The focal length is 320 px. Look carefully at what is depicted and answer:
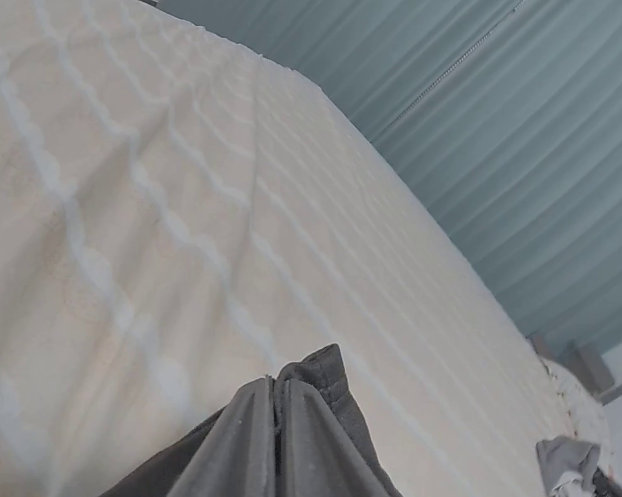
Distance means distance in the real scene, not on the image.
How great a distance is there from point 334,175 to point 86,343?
502 millimetres

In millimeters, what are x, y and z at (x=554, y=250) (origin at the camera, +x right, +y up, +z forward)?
(1196, -29, 1400)

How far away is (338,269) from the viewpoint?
14.48 inches

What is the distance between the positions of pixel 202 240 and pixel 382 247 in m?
0.36

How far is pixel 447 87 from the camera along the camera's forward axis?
4.413 feet

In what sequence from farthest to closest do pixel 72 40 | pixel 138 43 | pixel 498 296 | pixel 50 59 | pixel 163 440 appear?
pixel 498 296 → pixel 138 43 → pixel 72 40 → pixel 50 59 → pixel 163 440

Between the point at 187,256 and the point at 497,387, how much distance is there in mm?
629

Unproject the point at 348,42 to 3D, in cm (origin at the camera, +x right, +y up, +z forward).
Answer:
(20.7, 101.1, 142.3)

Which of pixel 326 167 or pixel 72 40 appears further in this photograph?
pixel 326 167

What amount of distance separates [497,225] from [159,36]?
1.58 m

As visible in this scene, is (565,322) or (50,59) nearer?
(50,59)

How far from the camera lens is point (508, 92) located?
125.6 centimetres

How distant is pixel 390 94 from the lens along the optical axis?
1448 millimetres

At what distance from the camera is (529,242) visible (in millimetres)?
1440

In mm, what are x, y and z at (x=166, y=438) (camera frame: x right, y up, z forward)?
(-67, -94, 136)

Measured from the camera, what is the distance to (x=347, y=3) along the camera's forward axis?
4.425ft

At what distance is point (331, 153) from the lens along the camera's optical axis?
67.0 centimetres

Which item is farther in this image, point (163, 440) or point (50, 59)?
point (50, 59)

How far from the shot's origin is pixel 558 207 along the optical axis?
1.33 metres

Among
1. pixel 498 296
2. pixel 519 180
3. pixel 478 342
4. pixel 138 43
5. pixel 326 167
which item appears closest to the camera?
pixel 138 43

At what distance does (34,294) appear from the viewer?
12.3cm

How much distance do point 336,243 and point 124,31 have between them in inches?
15.91

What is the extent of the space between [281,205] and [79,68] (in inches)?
10.03
